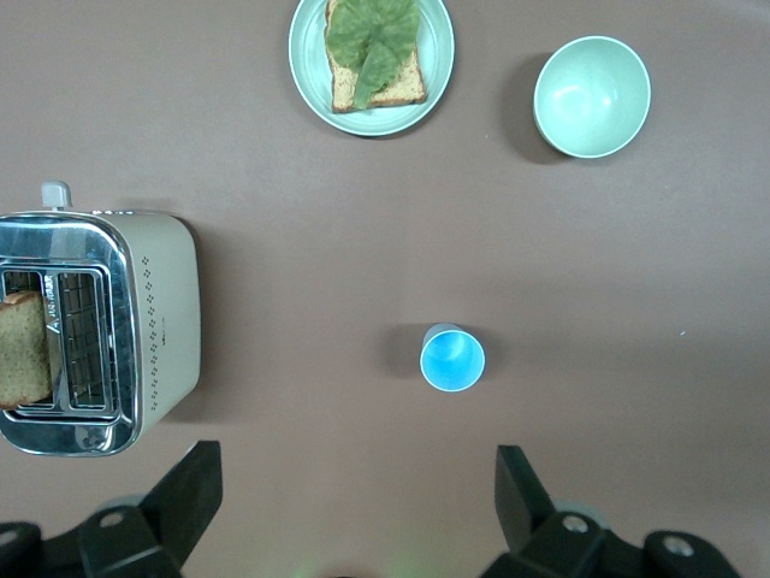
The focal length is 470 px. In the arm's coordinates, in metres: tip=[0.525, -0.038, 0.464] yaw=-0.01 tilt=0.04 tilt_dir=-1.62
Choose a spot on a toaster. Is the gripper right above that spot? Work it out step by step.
Toaster: at (163, 313)
Where the gripper would land: (382, 295)
Gap right in the picture ~ -0.238 m
Gap up in the picture ~ 0.001 m
Picture right, in the arm's axes = (cos(yaw), sin(yaw)) = (cos(-0.01), sin(-0.01)) = (1.000, -0.010)
Picture up, in the arm's axes = (-sin(yaw), cos(yaw)) = (0.010, 1.000)
Move = gap right * picture right + gap up * picture up = -0.238 * (1.000, -0.010) + 0.001 * (0.010, 1.000) = (-0.238, 0.003) m
New position = tip + move = (0.525, -0.038) + (-0.238, 0.003) = (0.287, -0.035) m
Length of the move = sqrt((-0.238)**2 + 0.003**2) = 0.238 m
Lined up (within 0.02 m)? 0.238 >= 0.02, so no
